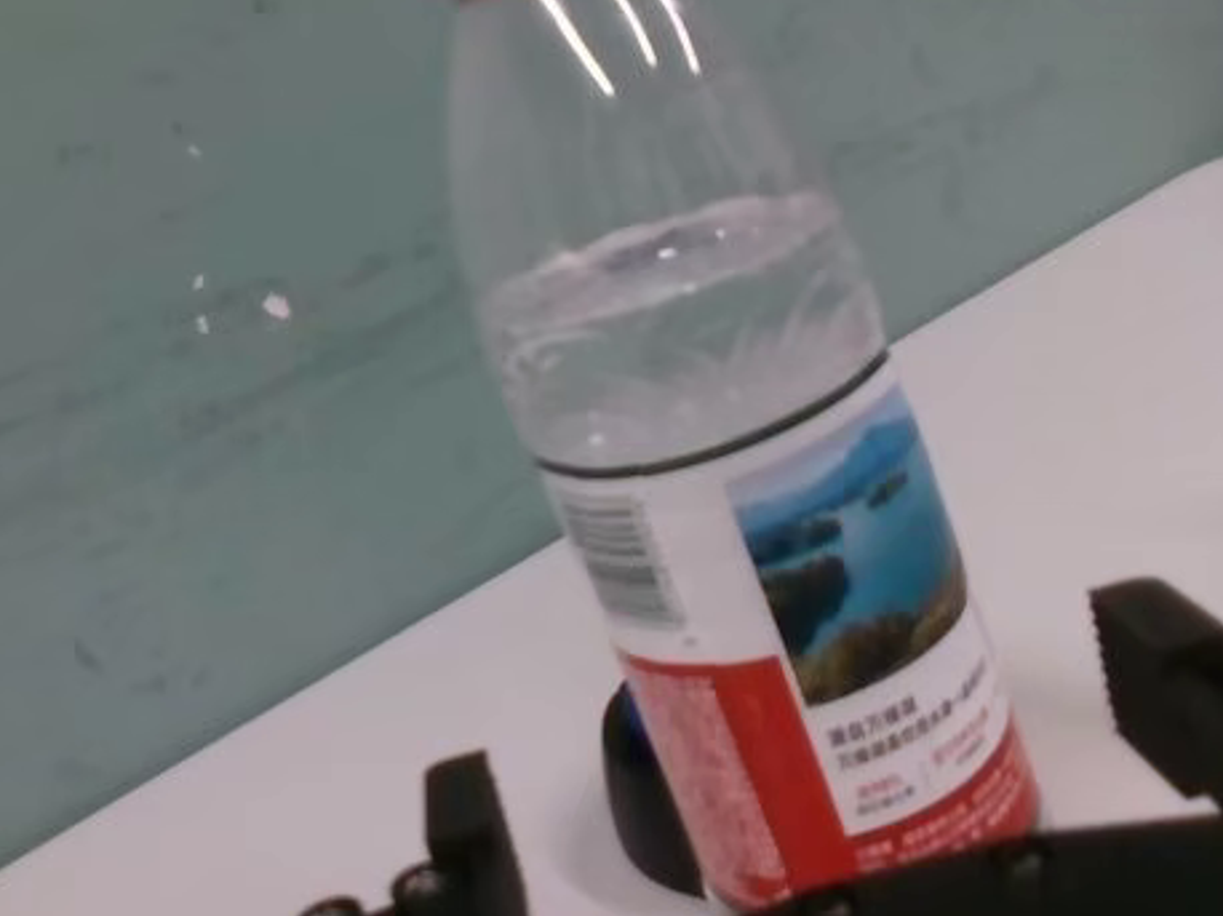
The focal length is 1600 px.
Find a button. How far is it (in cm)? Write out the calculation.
Pixel: (642, 799)
Edges: (603, 711), (672, 891)
Apparent size = √((672 − 603)² + (891 − 711)²) = 193 px
Physical size ≈ 4.3 cm
Distance = focal length × physical size / apparent size = 1600 × 4.3 / 193 = 35.6 cm
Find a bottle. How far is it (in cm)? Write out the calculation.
Pixel: (708, 372)
Edges: (513, 415), (865, 276)
Apparent size = √((865 − 513)² + (415 − 276)²) = 378 px
Physical size ≈ 6.1 cm
Distance = focal length × physical size / apparent size = 1600 × 6.1 / 378 = 25.8 cm
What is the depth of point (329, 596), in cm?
55.8
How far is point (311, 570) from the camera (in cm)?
55.4
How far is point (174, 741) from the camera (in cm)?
53.6
